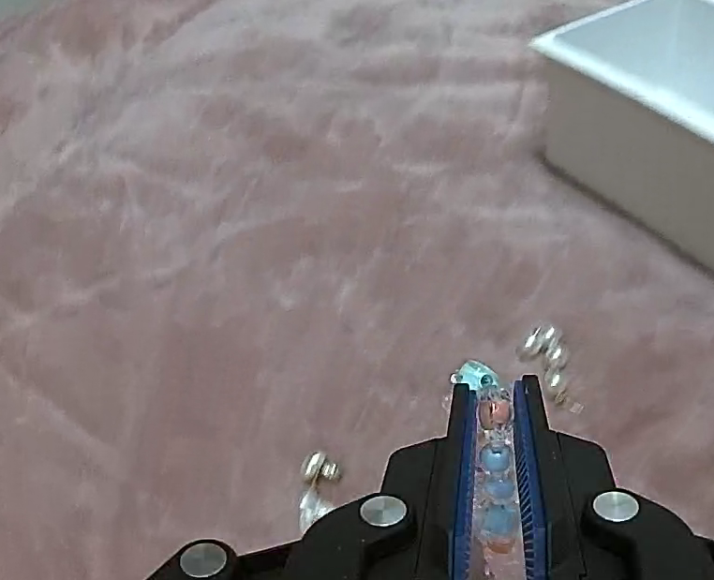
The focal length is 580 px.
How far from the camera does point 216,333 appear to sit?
0.994 ft

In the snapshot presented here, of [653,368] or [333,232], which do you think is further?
[333,232]

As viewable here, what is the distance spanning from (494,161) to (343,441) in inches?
8.61

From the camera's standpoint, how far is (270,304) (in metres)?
0.312

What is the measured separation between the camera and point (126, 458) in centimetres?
26.0

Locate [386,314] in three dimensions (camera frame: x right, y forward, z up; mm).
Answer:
(15, 301, -13)

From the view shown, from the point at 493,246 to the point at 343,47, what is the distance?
0.278m

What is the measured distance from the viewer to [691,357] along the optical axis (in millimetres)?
257

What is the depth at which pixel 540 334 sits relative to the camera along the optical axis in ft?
0.930

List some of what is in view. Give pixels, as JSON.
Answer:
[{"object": "beaded bracelet", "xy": [496, 475]}]

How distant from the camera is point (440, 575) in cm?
7.3

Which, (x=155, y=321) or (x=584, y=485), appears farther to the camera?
(x=155, y=321)

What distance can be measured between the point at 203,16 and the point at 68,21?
156mm

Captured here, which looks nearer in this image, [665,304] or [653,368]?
[653,368]

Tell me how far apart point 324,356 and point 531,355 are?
104mm

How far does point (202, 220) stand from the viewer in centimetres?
36.0

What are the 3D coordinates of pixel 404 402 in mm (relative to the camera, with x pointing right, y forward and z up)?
(21, 271, -54)

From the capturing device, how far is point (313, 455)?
255mm
